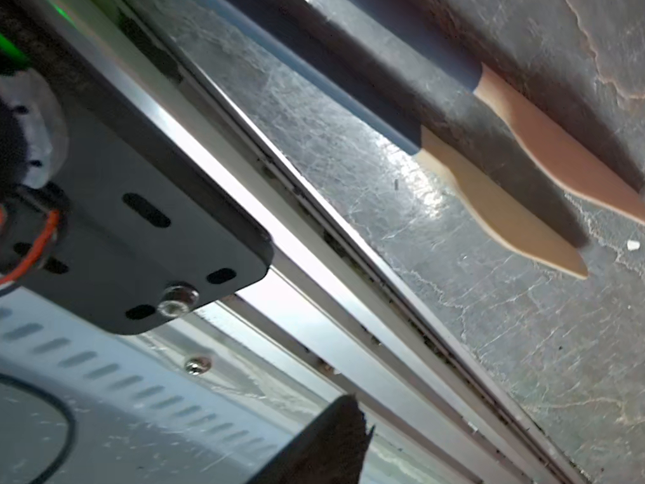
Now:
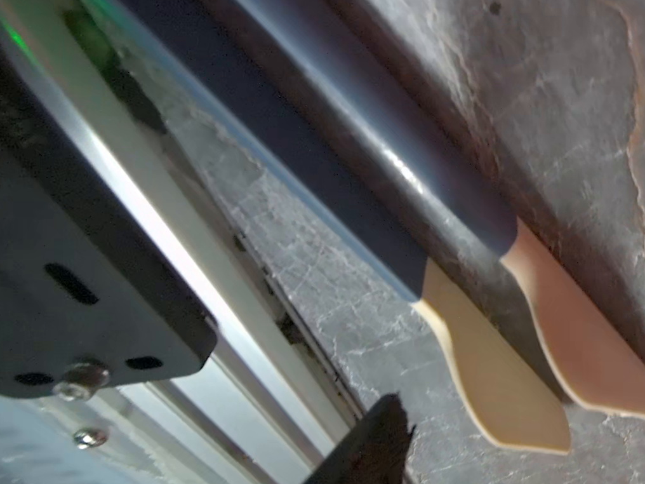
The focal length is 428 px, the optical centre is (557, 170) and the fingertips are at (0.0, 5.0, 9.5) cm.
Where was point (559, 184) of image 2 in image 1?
[509, 26]
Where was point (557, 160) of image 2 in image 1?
[500, 3]
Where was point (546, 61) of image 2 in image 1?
out of view
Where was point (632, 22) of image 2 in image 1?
out of view
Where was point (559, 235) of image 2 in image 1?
[524, 78]
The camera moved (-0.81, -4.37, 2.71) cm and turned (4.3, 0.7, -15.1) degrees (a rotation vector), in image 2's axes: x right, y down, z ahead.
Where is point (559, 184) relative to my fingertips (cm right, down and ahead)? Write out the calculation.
Match in image 1: (509, 26)
Lens distortion: small, but non-square pixels can throw off triangulation
Estimated depth ≈ 12.9 cm
Right of the camera = (x − centre x) × depth / focal length = (559 − 557) × 12.9 / 428 = 0.1 cm
Down from the camera = (y − centre y) × depth / focal length = (184 − 170) × 12.9 / 428 = 0.4 cm
From the fingertips = (right, down, depth) − fingertips = (0.1, 0.4, 12.9) − (0.0, 5.0, 9.5) = (0.1, -4.6, 3.4) cm
Would the fingertips close on that exact spot? no
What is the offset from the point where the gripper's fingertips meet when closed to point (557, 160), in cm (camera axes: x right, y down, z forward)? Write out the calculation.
Match in image 1: (500, 3)
Lens distortion: small, but non-square pixels can throw off triangulation
Estimated depth ≈ 12.4 cm
Right of the camera = (x − centre x) × depth / focal length = (557 − 557) × 12.4 / 428 = 0.0 cm
Down from the camera = (y − centre y) × depth / focal length = (160 − 170) × 12.4 / 428 = -0.3 cm
From the fingertips = (right, down, depth) − fingertips = (0.0, -0.3, 12.4) − (0.0, 5.0, 9.5) = (0.0, -5.3, 2.9) cm
Would the fingertips close on that exact spot? no
